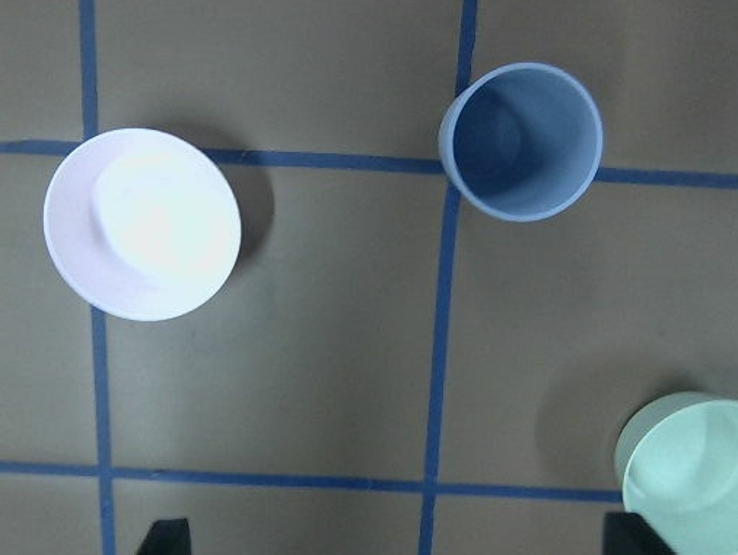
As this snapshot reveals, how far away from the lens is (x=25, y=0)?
0.422 m

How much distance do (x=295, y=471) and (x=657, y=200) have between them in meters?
0.318

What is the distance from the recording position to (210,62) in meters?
0.433

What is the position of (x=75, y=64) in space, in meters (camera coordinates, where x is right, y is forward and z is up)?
(-0.190, 0.431, 0.137)

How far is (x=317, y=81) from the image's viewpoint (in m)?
0.438

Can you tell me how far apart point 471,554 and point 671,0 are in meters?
0.410

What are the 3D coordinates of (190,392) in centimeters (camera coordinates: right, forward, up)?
(-13.0, 48.5, -8.3)

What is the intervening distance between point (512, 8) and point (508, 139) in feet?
0.265

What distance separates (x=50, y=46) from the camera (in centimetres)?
42.8

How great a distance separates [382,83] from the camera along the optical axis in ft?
1.443

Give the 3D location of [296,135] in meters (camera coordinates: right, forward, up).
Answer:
(-0.048, 0.445, 0.094)

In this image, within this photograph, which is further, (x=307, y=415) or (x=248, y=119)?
(x=307, y=415)

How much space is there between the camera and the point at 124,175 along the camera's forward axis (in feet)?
1.468

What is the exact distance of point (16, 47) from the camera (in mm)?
428

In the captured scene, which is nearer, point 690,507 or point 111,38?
point 111,38

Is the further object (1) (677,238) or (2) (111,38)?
(1) (677,238)

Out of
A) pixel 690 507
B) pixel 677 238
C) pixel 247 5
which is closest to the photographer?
pixel 247 5

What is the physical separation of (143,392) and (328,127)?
0.231 metres

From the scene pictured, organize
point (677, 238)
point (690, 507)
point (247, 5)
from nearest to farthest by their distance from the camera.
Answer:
point (247, 5), point (677, 238), point (690, 507)

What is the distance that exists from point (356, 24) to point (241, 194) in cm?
13.2

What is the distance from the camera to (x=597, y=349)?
19.11 inches

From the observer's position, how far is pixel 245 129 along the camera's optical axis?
44.3 centimetres

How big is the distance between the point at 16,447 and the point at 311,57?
354 mm
